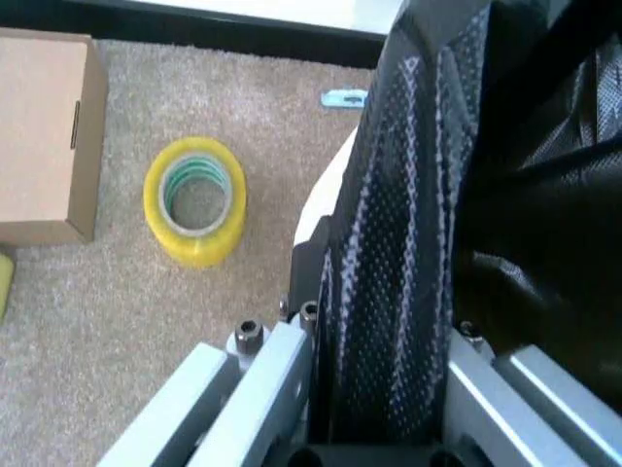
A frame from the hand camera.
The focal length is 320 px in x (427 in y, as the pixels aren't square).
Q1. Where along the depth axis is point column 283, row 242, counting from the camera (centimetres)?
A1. 43.5 cm.

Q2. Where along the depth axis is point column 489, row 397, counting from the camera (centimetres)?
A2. 6.8 cm.

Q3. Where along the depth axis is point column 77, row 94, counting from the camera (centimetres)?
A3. 37.0 cm.

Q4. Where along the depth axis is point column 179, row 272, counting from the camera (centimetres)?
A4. 39.4 cm.

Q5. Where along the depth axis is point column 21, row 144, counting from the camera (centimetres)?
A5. 33.8 cm.

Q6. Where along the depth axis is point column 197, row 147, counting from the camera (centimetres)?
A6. 40.1 cm.

